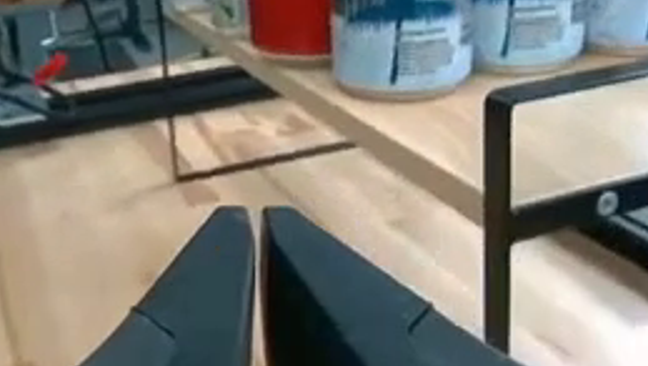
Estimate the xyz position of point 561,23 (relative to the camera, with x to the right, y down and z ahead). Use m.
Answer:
(0.095, -0.066, 0.347)

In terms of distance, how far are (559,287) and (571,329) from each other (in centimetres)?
4.0

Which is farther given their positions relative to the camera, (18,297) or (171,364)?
(18,297)

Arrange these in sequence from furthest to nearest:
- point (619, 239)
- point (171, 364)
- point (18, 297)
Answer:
point (619, 239) → point (18, 297) → point (171, 364)

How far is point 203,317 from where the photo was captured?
0.074 metres

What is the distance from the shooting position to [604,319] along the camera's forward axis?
1.450ft

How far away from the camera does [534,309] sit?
0.451 m

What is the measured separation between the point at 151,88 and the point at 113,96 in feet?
0.131

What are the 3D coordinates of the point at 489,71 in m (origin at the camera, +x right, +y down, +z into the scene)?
(0.067, -0.047, 0.352)

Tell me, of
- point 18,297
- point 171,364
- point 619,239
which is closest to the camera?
point 171,364

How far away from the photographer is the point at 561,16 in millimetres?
346

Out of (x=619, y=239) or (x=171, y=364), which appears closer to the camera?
(x=171, y=364)

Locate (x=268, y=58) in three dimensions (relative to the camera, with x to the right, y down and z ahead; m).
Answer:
(-0.027, -0.060, 0.393)

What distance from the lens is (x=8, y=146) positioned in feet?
2.294

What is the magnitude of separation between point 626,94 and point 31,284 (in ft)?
1.124

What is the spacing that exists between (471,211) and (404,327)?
0.622ft

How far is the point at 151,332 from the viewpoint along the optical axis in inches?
2.77

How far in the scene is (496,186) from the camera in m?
0.242

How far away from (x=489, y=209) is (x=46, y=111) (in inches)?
22.25

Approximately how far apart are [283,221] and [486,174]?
150 millimetres

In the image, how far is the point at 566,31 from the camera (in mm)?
349

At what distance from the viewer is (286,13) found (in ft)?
1.223

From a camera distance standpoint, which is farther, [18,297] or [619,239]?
[619,239]
